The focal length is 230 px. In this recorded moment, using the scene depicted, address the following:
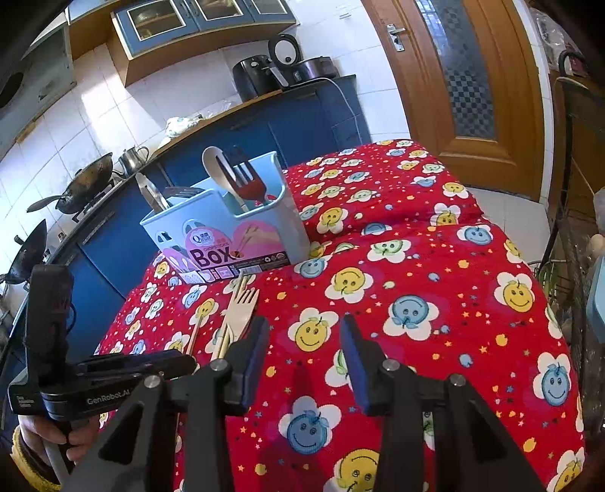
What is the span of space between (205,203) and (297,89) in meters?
1.028

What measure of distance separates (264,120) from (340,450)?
1.029 m

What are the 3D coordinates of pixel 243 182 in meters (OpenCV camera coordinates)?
(-0.048, -0.065, 0.174)

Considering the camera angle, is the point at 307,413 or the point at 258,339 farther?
the point at 307,413

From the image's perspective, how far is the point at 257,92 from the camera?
0.940 m

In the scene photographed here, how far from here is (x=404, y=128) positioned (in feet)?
3.851

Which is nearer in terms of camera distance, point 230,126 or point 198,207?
point 198,207

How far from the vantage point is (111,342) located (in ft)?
0.899

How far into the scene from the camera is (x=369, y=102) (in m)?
1.180

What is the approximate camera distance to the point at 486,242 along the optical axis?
0.158m

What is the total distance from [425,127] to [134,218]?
4.876 feet

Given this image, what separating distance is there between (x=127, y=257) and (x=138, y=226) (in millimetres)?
110

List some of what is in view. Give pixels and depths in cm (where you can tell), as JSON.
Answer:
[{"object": "wooden door", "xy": [472, 75]}, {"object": "red tablecloth", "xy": [435, 265], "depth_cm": 16.8}, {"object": "wire rack", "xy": [574, 265]}, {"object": "fork", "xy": [242, 310], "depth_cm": 21.4}]

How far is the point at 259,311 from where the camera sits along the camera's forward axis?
0.209 metres

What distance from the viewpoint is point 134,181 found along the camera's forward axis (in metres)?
0.562

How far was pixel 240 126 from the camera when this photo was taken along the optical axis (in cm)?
76.6

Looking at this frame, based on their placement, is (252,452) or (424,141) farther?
(424,141)

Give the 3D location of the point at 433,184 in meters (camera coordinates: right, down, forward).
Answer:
(0.166, -0.100, 0.250)
